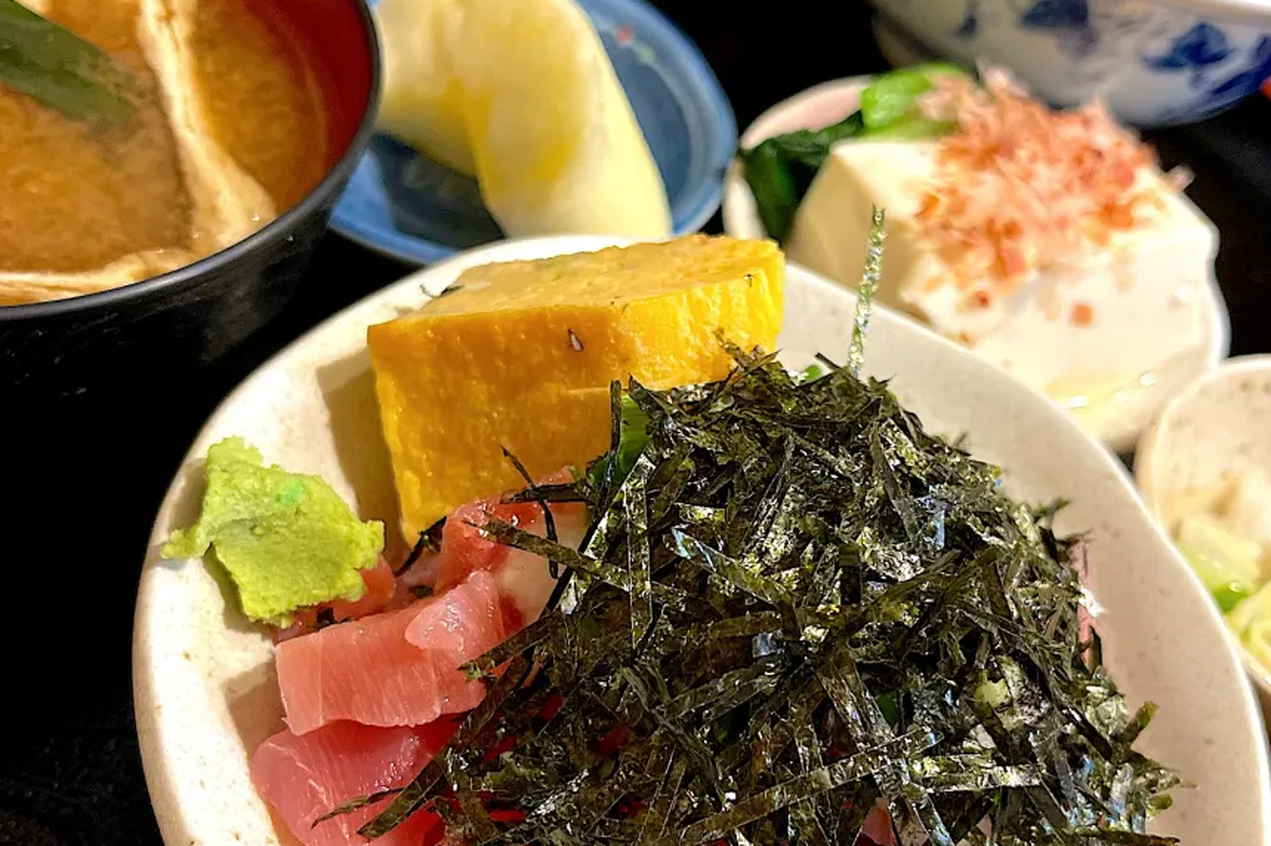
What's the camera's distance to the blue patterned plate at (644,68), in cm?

That's 39.1 centimeters.

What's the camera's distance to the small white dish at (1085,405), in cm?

That's 37.0 centimeters.

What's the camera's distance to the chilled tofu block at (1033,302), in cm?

That's 36.2 centimeters.

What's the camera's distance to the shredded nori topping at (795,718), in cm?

That's 25.2 centimeters.

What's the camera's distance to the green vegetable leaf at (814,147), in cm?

That's 37.9 centimeters.

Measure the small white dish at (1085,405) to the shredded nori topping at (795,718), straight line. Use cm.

It's about 14.3 centimeters.

